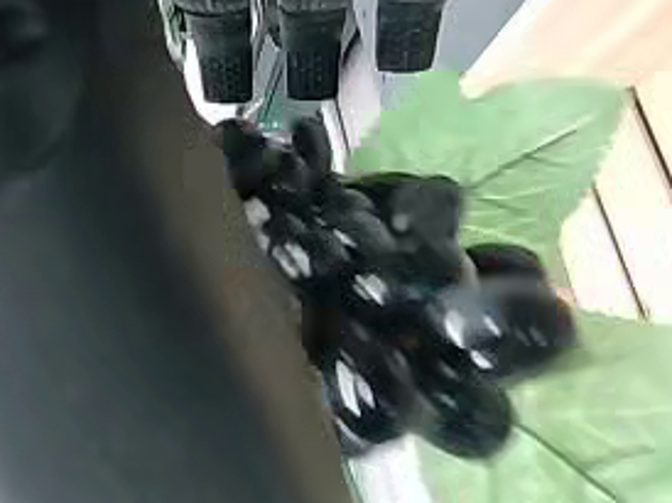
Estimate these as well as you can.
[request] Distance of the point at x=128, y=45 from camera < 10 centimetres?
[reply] Yes
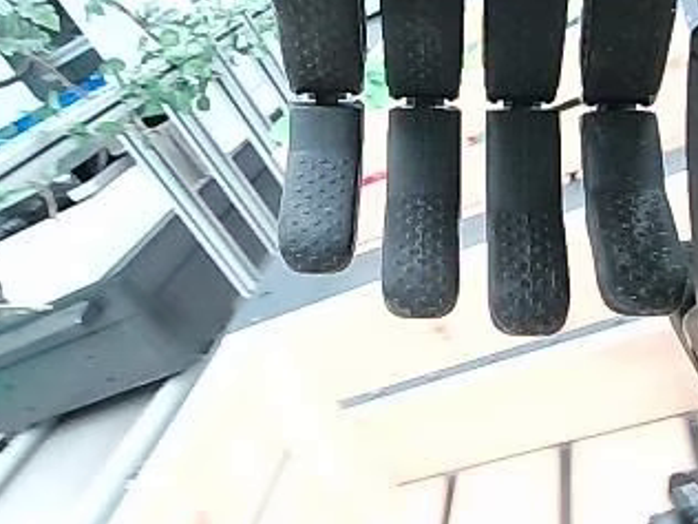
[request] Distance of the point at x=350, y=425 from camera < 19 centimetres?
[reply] No
